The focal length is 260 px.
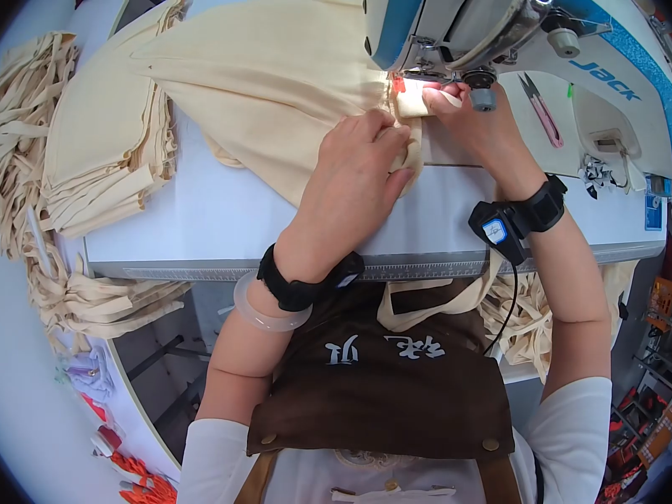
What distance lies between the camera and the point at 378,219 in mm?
203

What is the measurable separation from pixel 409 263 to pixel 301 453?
0.700 feet

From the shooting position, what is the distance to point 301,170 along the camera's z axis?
9.40 inches

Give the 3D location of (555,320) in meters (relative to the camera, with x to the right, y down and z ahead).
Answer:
(0.271, 0.087, 0.226)

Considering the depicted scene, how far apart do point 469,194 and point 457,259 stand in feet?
0.234

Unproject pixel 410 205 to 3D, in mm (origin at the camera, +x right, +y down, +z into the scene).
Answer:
(76, -48, 255)

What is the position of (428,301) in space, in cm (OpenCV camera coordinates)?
(15.0, 8.1, 39.8)

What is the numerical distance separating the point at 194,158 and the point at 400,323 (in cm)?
33.0

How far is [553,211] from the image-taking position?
15.7 centimetres

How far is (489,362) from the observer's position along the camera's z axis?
0.230 metres

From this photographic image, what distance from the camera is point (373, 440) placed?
14.2 cm

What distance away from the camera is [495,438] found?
5.42 inches

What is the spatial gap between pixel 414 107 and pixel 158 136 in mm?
288

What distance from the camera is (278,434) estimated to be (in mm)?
165

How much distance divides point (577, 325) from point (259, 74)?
0.412 metres

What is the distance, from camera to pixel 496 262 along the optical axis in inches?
9.51

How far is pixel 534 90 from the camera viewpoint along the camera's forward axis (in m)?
0.204

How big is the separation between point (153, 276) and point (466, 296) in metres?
0.432
